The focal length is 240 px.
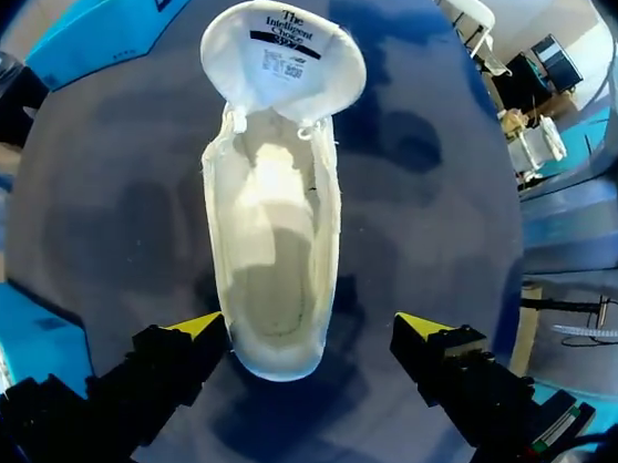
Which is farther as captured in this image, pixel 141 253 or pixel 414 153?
pixel 414 153

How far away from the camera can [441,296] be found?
237 millimetres

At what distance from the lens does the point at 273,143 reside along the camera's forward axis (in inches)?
8.53

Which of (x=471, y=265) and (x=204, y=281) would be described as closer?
(x=204, y=281)

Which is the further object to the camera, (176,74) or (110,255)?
(176,74)

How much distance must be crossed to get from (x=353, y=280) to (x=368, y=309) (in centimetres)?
3.4

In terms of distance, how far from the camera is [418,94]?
27.4 cm

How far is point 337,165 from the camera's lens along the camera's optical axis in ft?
0.784

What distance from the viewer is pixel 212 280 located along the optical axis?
0.671ft

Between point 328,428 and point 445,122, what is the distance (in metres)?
0.432

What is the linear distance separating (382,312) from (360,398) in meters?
0.105

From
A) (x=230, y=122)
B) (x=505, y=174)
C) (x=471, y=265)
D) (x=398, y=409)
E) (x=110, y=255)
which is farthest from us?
(x=505, y=174)

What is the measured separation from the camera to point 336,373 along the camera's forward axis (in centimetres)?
20.9

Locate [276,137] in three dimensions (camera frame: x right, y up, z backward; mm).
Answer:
(-32, 92, -217)

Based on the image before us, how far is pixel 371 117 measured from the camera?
0.832ft

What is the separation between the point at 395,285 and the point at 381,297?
21mm

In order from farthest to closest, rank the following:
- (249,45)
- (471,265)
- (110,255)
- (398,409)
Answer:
(471,265)
(398,409)
(110,255)
(249,45)

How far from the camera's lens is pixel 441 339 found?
0.210ft

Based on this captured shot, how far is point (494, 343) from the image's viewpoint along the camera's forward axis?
0.242 metres

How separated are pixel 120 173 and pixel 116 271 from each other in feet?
0.370

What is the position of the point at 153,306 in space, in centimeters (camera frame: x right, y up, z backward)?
(-15.8, -7.6, -19.1)

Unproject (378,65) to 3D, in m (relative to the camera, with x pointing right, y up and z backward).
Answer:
(0.102, 0.244, -0.271)

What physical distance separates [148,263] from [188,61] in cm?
27.3
